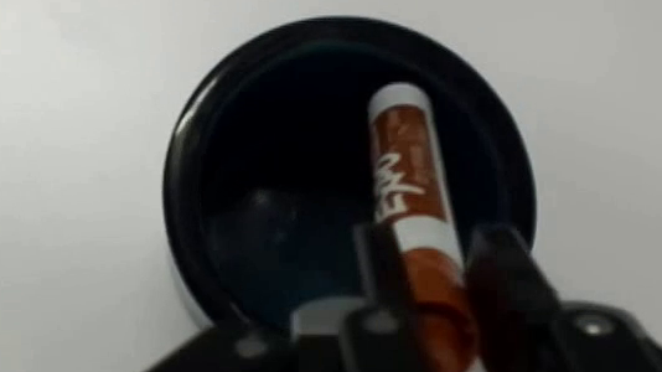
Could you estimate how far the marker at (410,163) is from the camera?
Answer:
205 mm
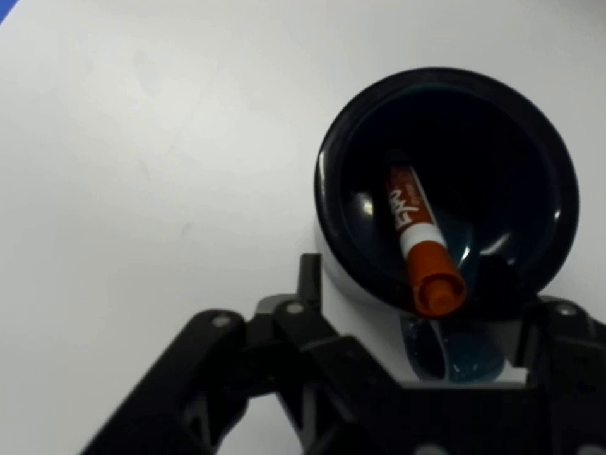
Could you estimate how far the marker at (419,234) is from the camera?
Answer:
178 mm
